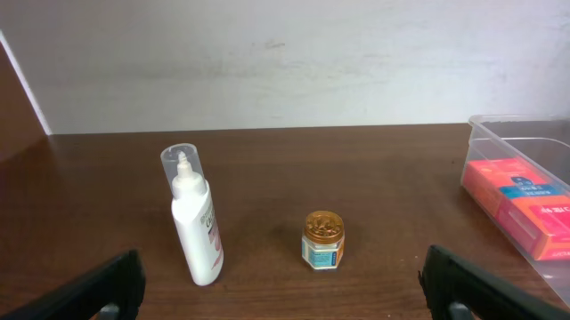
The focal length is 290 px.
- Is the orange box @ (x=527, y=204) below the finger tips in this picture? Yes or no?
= No.
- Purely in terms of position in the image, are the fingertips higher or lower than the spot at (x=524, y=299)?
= Higher.
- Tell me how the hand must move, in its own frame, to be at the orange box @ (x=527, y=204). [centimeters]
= right 25.2, down 10.1, forward 17.8
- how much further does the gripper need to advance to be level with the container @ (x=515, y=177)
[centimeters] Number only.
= 20.6
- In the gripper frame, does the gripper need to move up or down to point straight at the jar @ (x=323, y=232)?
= down
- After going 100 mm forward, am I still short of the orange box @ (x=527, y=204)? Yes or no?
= Yes.
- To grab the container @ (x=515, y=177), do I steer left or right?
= right
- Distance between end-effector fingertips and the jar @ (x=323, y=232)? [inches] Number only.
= 7.6
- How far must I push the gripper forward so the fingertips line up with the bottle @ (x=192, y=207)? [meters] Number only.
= 0.127
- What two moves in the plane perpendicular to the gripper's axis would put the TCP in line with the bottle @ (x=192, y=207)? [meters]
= left 0.077, down 0.068
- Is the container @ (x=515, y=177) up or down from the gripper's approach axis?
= down
